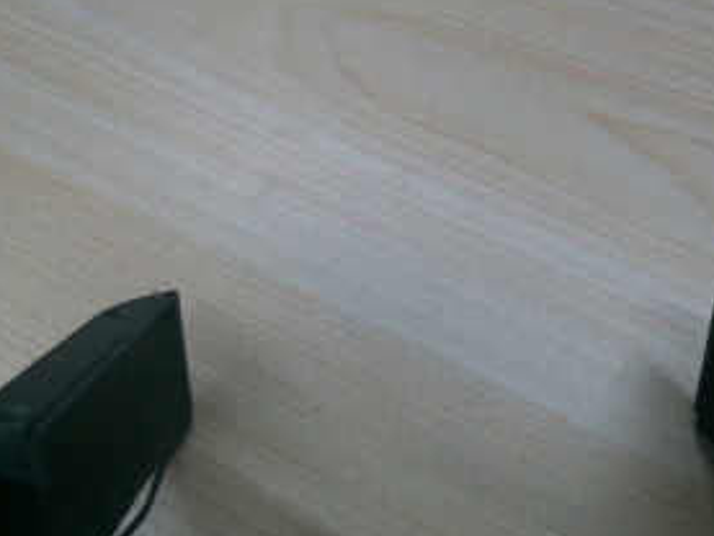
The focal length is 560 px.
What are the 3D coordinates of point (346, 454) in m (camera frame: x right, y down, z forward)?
(-0.002, 0.032, 0.097)

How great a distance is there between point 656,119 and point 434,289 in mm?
70

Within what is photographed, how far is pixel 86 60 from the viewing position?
14.7 cm

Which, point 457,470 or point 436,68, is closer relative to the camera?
point 457,470

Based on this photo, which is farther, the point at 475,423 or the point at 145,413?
the point at 475,423

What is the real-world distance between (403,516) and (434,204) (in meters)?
0.06

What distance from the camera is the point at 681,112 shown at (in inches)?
5.08

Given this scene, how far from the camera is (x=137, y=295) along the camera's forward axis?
115mm

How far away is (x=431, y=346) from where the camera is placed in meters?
0.10

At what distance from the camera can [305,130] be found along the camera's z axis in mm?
132

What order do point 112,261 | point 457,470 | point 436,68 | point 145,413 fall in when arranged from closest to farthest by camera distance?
point 145,413 < point 457,470 < point 112,261 < point 436,68

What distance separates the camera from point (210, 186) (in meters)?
0.13

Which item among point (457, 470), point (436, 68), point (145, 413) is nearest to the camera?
point (145, 413)

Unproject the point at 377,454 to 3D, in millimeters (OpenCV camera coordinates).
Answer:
(4, 32, 97)

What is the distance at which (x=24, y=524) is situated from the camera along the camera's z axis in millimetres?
57

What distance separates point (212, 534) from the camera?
0.09 metres

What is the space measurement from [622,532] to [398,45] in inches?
4.71

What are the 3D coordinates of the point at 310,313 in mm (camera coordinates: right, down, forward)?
(-9, 9, 110)

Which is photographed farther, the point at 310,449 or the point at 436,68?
the point at 436,68

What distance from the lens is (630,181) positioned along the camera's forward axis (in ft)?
0.40

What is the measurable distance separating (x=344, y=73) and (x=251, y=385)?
80 mm

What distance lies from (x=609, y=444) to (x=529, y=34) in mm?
104

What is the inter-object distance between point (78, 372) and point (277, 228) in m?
0.06
